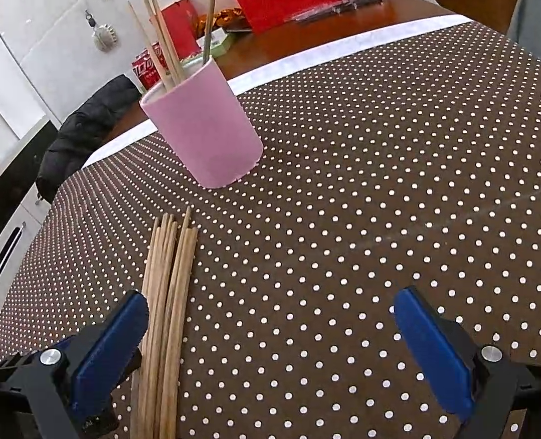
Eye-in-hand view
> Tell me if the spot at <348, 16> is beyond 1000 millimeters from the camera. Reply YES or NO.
NO
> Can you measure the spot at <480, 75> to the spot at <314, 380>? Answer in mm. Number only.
319
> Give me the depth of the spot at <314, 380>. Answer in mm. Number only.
148
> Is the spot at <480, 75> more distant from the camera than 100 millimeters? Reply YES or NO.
YES
